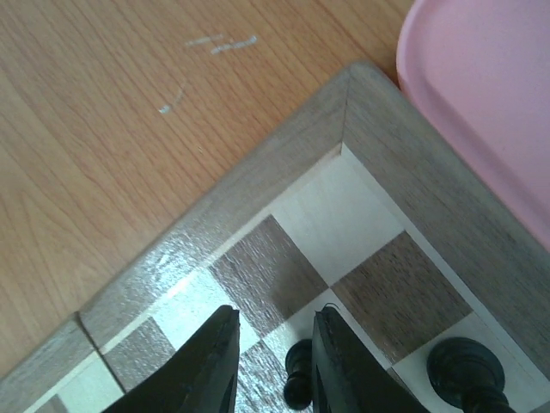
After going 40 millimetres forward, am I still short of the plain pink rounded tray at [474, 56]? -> Yes
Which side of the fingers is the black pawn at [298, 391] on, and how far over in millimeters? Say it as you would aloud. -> Five millimetres right
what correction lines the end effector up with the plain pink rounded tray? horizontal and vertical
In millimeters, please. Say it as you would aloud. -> Sixty-eight millimetres right, sixty-eight millimetres up
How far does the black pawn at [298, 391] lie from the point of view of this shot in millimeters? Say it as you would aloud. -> Eighty-nine millimetres
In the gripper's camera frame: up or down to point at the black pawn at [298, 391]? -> Down
